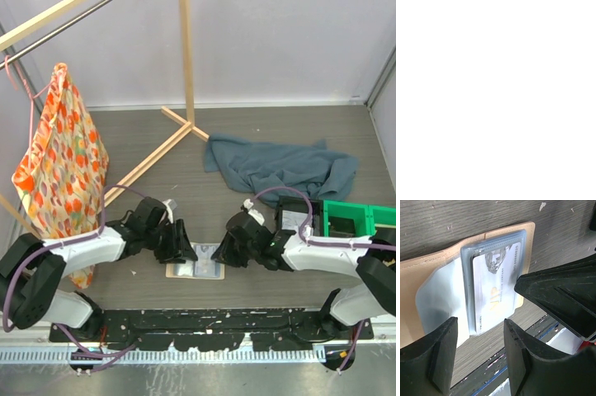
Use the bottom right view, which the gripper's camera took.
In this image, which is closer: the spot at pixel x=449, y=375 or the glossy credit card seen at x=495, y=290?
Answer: The spot at pixel x=449, y=375
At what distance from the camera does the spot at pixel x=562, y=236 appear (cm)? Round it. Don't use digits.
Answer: Twenty-four centimetres
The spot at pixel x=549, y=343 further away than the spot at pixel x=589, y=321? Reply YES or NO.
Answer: YES
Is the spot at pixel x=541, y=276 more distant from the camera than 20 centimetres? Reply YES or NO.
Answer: NO
